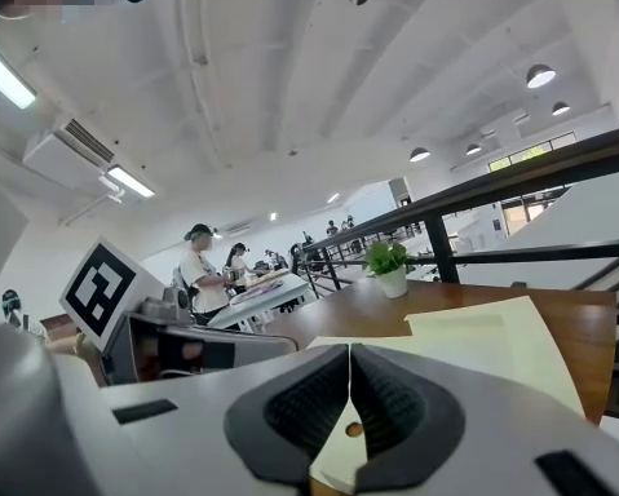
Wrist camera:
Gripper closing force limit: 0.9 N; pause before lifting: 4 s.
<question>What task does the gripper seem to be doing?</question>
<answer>Handling pale yellow paper on a table</answer>
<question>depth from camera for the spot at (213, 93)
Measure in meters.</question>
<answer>Around 2.22 m.</answer>
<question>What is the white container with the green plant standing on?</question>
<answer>It is standing on the brown wooden table.</answer>
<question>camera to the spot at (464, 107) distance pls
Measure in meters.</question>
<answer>Around 3.22 m.</answer>
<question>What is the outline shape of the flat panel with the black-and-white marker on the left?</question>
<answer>The marker panel is square.</answer>
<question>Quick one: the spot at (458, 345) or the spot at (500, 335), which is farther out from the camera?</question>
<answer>The spot at (458, 345).</answer>
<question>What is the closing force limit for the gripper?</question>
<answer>The gripper's closing force limit is 0.9 N.</answer>
